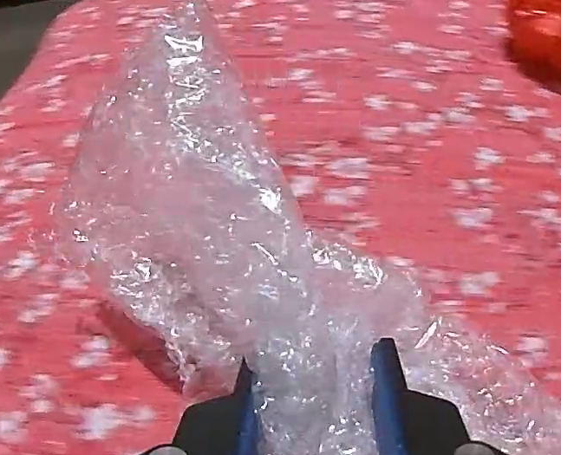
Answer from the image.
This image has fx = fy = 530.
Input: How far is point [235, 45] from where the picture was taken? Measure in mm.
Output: The camera is 263 millimetres from point [235, 45].
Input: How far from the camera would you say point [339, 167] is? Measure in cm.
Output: Estimated at 19.8 centimetres.
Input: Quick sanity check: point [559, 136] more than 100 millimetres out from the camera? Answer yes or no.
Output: yes
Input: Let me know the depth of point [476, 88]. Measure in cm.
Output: Maybe 22.9 centimetres.
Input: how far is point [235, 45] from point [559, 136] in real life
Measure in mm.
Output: Somewhere around 164 millimetres.
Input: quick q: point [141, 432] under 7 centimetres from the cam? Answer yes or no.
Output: no
